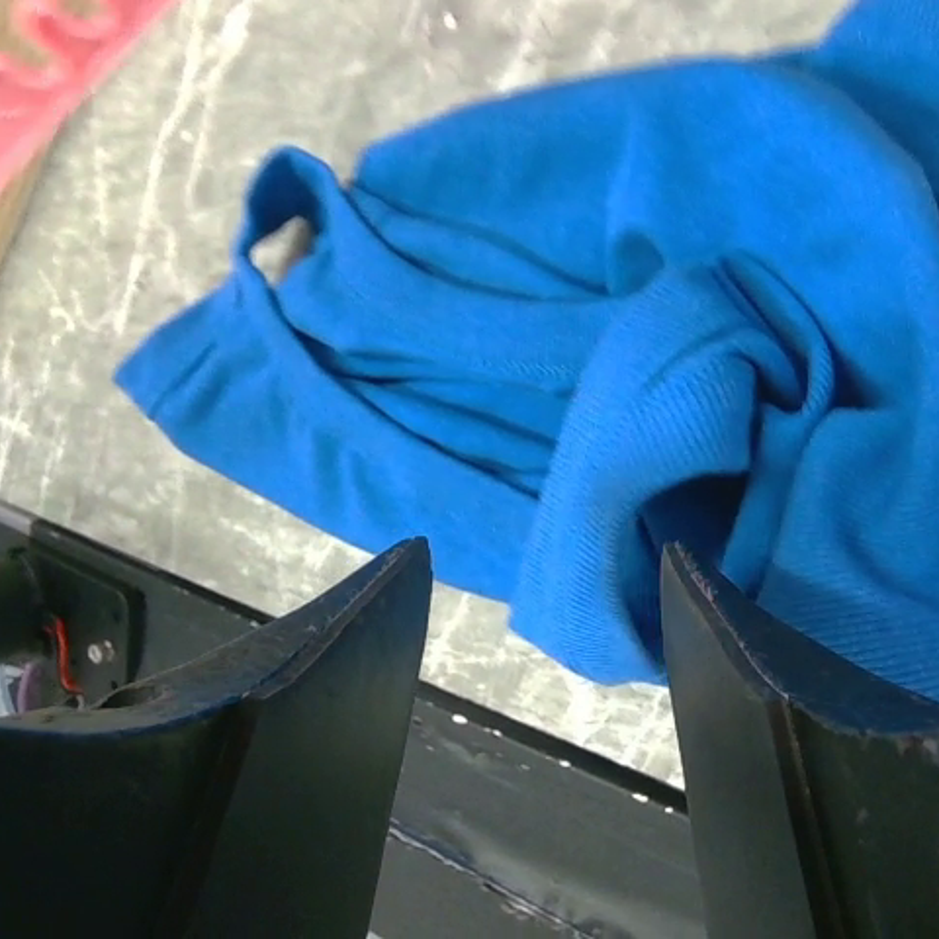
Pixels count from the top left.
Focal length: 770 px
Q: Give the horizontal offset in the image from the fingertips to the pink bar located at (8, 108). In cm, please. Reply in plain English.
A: The lateral offset of the pink bar located at (8, 108) from the gripper fingertips is 10.8 centimetres left.
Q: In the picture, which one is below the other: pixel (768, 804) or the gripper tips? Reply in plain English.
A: Pixel (768, 804) appears below the gripper tips in the picture.
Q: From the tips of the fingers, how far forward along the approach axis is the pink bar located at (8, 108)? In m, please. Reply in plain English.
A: To be level with the pink bar located at (8, 108), the gripper must still advance 0.071 metres.
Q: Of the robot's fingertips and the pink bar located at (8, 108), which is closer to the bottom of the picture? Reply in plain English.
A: The robot's fingertips are closer to the bottom edge than the pink bar located at (8, 108).
